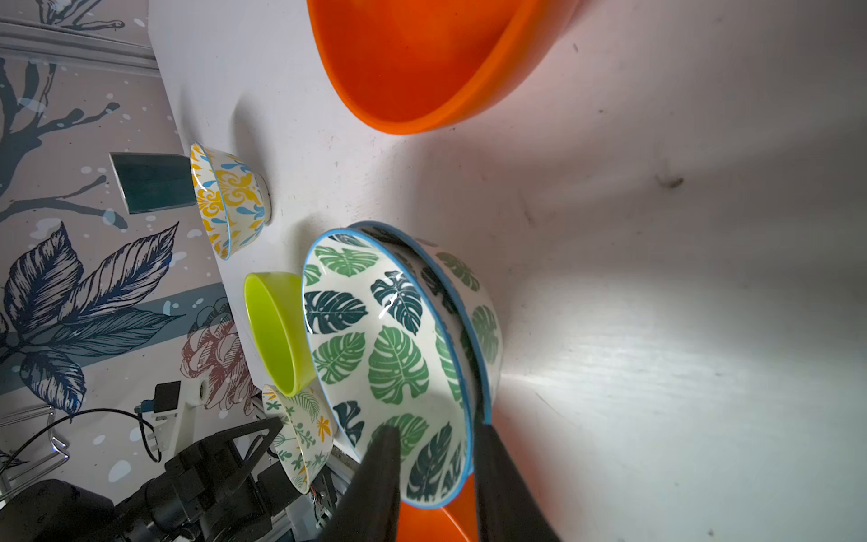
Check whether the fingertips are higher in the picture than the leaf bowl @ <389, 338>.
no
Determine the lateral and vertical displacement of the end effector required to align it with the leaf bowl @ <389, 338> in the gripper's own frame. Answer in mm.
left: 29 and down: 36
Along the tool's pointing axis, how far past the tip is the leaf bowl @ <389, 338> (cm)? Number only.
9.2
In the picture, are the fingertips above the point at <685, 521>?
yes
